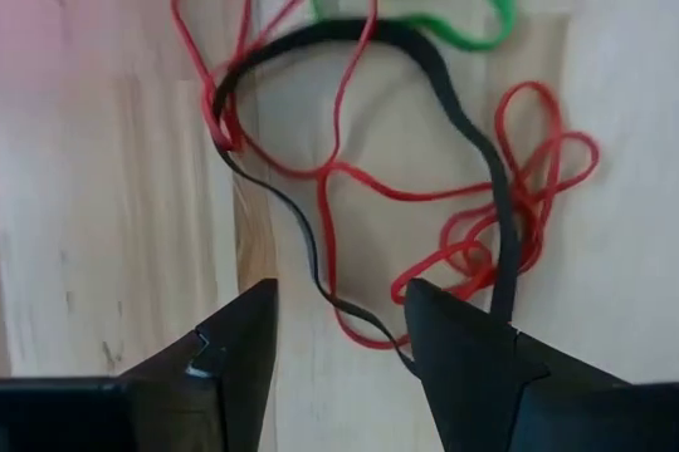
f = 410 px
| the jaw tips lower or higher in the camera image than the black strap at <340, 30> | Lower. |
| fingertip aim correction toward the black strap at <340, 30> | 0 cm left and 7 cm up. |
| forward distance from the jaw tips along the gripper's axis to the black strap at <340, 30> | 6 cm. |
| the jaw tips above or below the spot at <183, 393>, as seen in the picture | Above. |
